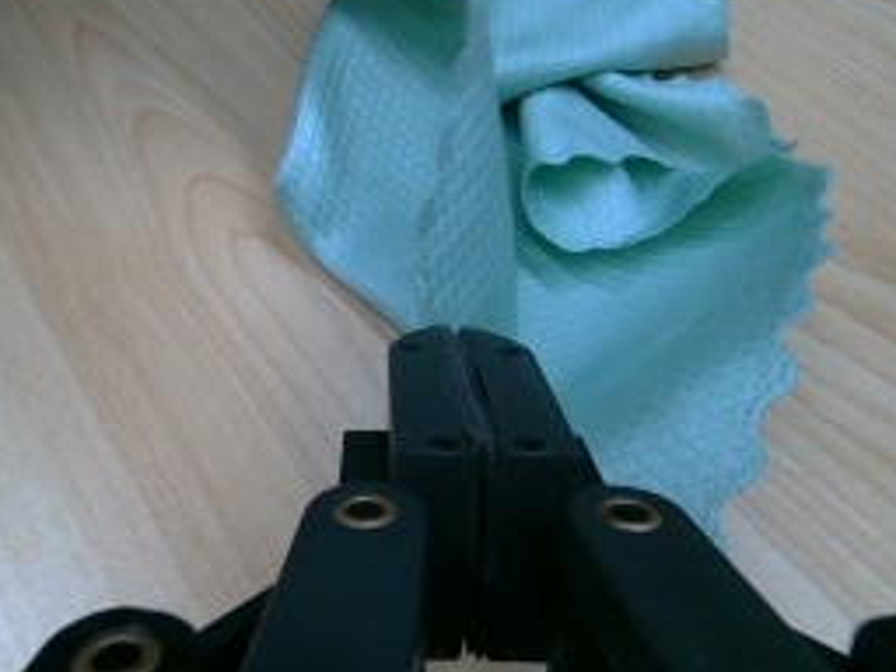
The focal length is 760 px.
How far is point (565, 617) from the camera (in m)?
0.08
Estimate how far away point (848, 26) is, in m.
0.23
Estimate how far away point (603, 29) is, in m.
0.20
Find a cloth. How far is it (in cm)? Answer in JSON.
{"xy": [547, 194], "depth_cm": 17.5}
